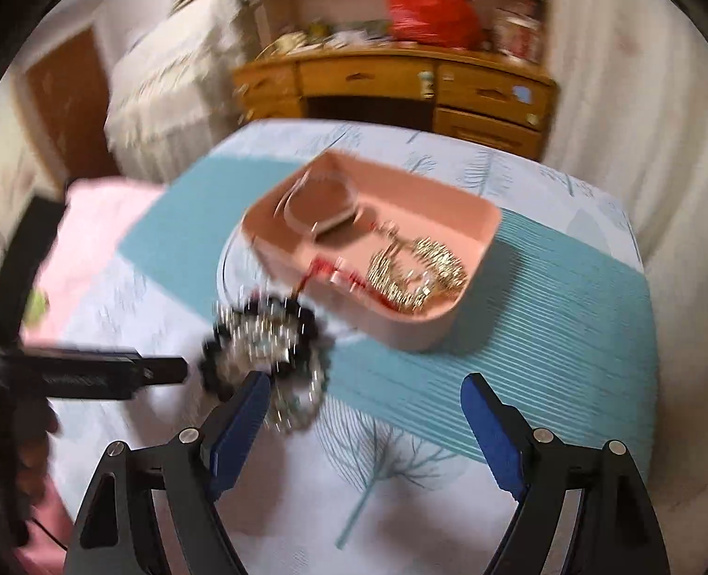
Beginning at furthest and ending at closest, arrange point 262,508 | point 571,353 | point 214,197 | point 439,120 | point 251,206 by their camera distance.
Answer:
point 439,120
point 214,197
point 251,206
point 571,353
point 262,508

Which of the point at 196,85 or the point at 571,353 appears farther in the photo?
the point at 196,85

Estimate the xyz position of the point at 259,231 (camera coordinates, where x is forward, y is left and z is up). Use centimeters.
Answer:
(23.3, 8.0, 4.8)

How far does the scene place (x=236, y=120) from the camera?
45.28 inches

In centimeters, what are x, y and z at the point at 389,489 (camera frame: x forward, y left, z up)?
(13.6, -2.0, -11.7)

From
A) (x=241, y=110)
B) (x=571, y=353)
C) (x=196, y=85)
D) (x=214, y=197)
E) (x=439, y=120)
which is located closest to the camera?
(x=571, y=353)

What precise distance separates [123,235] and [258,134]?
29.0cm

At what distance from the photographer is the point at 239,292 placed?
235 millimetres

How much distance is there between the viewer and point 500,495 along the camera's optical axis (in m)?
0.123

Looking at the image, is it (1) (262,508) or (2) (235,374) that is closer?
(1) (262,508)

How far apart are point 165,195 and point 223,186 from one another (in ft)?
0.428

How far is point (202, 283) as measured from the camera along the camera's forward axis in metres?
0.248

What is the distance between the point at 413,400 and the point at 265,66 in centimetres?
123.8

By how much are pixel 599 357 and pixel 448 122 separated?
86.5 cm

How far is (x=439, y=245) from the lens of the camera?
0.750 feet

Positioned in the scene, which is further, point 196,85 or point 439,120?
point 196,85

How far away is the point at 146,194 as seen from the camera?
0.690m

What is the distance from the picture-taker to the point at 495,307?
0.654 ft

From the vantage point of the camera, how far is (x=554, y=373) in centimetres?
16.2

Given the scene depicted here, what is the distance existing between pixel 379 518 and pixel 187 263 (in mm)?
286

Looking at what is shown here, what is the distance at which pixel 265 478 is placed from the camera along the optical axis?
0.146m

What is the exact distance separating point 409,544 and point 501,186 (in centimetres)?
34.6

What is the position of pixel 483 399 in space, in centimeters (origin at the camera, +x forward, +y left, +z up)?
(8.6, -4.4, -3.8)
